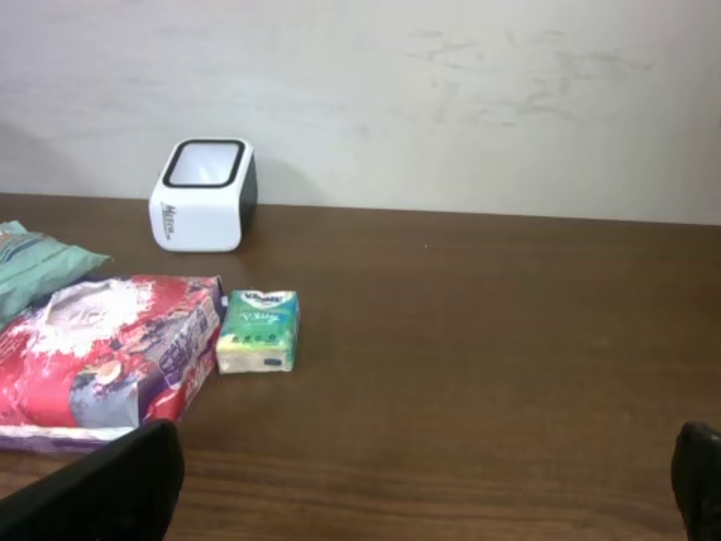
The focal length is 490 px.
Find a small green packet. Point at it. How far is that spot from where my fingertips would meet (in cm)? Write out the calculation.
Where the fingertips would meet: pixel (421, 447), depth ≈ 9.5 cm
Small green packet: pixel (262, 323), depth ≈ 36.0 cm
Ahead = object depth − fingertip depth = 36.0 − 9.5 = 26.5 cm
Right of the fingertips ≈ -11.8 cm
Down from the fingertips ≈ 0.6 cm
Distance = √(ahead² + right² + down²) = √(26.5² + (-11.8)² + 0.6²) = 29.0 cm
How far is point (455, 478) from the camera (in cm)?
28.7
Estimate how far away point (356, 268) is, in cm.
50.3
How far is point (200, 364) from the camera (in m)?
0.332
